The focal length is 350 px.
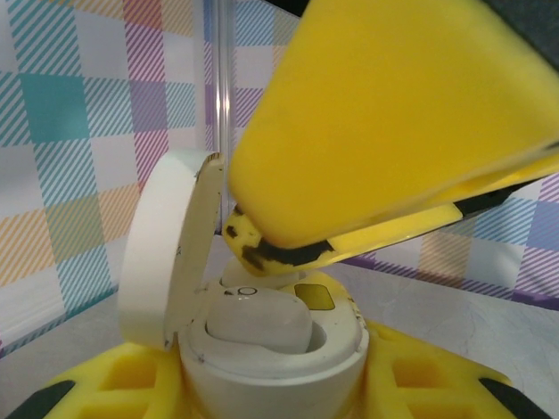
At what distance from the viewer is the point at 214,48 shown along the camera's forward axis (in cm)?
75.8

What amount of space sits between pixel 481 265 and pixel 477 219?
0.305 feet

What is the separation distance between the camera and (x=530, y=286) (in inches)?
26.03

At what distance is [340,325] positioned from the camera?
0.221ft

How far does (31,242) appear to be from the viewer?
1.531 feet

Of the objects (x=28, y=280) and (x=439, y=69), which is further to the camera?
(x=28, y=280)

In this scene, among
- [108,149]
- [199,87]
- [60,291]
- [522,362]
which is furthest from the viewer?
[199,87]

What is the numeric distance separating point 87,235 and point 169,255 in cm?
57.5

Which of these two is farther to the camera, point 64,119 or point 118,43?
point 118,43

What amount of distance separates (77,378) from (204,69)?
788 mm

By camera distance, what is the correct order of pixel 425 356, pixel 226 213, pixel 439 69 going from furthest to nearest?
pixel 226 213 → pixel 425 356 → pixel 439 69

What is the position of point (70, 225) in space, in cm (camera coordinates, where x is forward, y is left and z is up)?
(51.8, 31.5, -2.4)

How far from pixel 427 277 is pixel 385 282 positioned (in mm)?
140

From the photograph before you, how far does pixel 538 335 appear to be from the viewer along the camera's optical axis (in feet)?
1.699

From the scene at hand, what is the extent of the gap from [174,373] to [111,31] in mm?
612

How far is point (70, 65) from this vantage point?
483 millimetres

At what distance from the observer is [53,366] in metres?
0.419

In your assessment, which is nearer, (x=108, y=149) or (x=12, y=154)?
(x=12, y=154)

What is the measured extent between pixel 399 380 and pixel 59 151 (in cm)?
54.9

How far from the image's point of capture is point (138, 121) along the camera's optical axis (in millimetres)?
611

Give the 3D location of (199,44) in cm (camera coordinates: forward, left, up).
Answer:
(72.7, 16.8, 34.6)

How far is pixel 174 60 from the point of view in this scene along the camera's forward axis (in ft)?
2.189

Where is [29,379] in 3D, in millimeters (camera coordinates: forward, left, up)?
(399, 292, -199)
